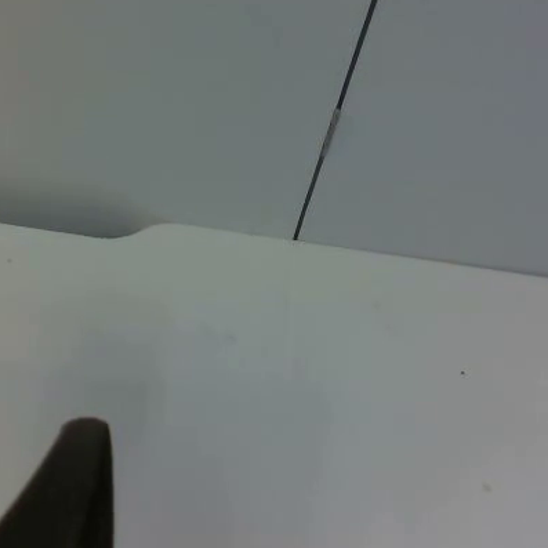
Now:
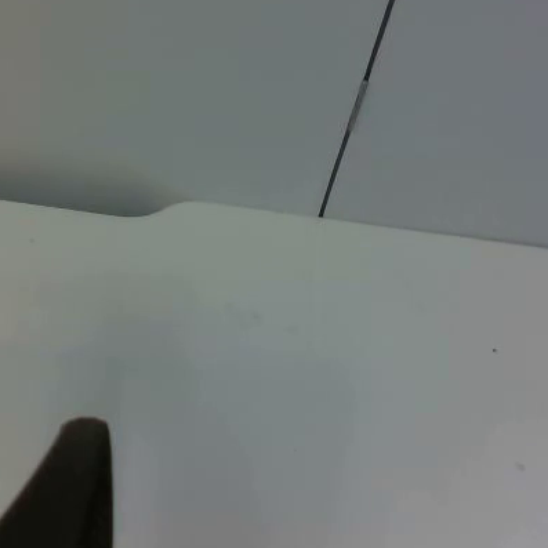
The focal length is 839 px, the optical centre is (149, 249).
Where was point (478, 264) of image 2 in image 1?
[448, 287]
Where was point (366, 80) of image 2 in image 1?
[339, 108]
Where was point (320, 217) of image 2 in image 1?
[295, 240]
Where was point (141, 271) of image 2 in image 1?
[118, 291]
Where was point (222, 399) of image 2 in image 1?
[197, 419]
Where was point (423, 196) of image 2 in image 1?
[394, 220]
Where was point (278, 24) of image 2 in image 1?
[253, 51]
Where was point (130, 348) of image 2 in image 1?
[106, 368]
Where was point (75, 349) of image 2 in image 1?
[51, 369]
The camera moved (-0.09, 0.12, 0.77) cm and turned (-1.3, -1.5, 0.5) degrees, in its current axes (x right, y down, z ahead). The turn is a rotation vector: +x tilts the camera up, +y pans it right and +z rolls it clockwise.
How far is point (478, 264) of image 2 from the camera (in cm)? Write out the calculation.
Same point in image 1: (448, 287)
Lens distortion: small
Corrected for the turn = (448, 287) rotated by (1.3, 1.5, -0.5) degrees = (473, 265)
Disparity in x = 473 - 478 = -5 px, too small to triangulate
Estimated depth ≈ 68.1 cm
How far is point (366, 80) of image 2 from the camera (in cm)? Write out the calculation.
Same point in image 1: (339, 108)
Lens distortion: small
Corrected for the turn = (339, 108) rotated by (1.3, 1.5, -0.5) degrees = (362, 86)
Disparity in y = 86 - 80 = 6 px, too small to triangulate
Estimated depth ≈ 58.8 cm
